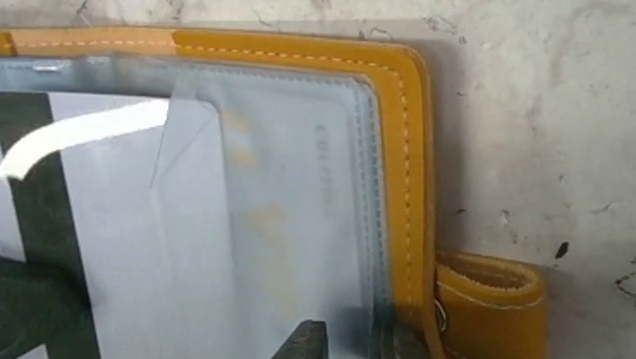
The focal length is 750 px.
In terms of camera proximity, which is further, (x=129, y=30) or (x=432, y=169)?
(x=129, y=30)

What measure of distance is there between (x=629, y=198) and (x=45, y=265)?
5.15 inches

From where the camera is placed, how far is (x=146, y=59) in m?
0.16

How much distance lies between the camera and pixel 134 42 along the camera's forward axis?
0.16 metres

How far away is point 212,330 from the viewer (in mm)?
171

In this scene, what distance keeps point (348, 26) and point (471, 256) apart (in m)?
0.05

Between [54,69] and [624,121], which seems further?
[54,69]

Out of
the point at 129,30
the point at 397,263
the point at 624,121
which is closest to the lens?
the point at 624,121

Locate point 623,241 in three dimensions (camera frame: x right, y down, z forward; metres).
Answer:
(0.052, 0.010, 0.122)

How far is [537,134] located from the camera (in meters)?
0.12

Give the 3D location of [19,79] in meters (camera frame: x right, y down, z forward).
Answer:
(-0.065, -0.021, 0.172)

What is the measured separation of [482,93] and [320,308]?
0.06 meters

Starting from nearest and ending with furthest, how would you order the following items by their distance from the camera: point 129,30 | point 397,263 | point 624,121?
point 624,121, point 397,263, point 129,30

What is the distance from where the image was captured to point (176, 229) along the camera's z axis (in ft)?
0.54

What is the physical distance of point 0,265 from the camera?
0.17m

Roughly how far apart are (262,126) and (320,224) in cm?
2.1

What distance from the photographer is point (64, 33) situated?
17.1 centimetres

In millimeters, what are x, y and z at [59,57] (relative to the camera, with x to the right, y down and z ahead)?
(-55, -26, 169)

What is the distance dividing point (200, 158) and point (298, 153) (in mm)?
24

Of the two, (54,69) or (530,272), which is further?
(54,69)

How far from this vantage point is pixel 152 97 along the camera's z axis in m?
0.16

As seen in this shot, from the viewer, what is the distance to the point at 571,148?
4.78 inches

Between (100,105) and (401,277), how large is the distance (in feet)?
0.24
